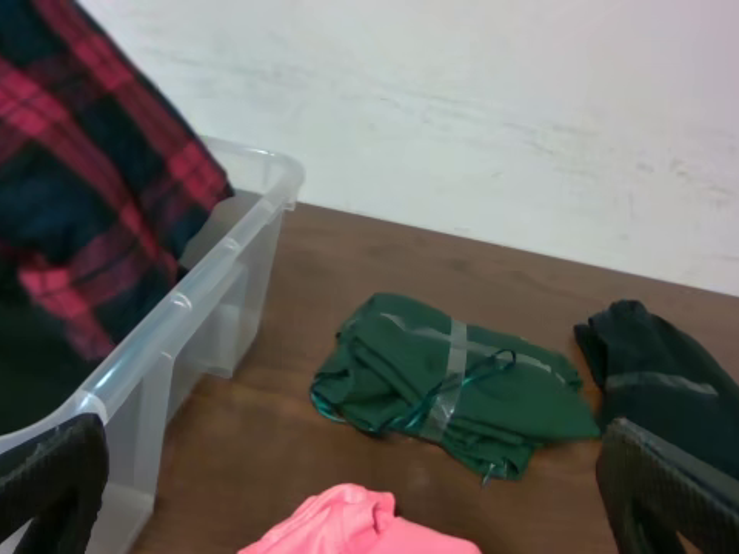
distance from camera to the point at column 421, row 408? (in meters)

About 0.311 m.

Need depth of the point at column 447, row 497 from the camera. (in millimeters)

Roughly 297 mm from the viewpoint.

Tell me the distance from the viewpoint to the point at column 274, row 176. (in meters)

Roughly 0.335 m from the viewpoint.

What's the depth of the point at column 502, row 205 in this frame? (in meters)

I'd say 0.605 m.

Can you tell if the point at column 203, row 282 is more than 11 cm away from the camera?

Yes.

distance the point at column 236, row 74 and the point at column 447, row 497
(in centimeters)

48.1 cm

